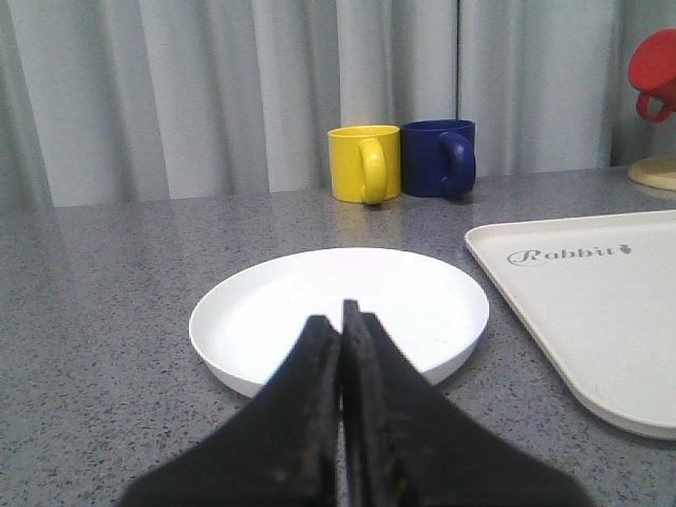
Query: What's the distance from my viewpoint to the round white plate @ (265, 317)?
Result: 0.360 m
Query: Work out how far pixel (320, 333) is from the camera's viewpoint.
Result: 0.109 m
Query: Give me the direct distance from pixel (615, 324) to the round white plate @ (265, 317).
Result: 0.223 m
Query: In this picture, how far from the camera is pixel (228, 39)?
Result: 0.677 m
Query: Okay, pixel (615, 324) versus pixel (368, 316): which one's closer to the camera?
Result: pixel (368, 316)
Query: Estimate the camera's range to pixel (411, 22).
Result: 0.652 m
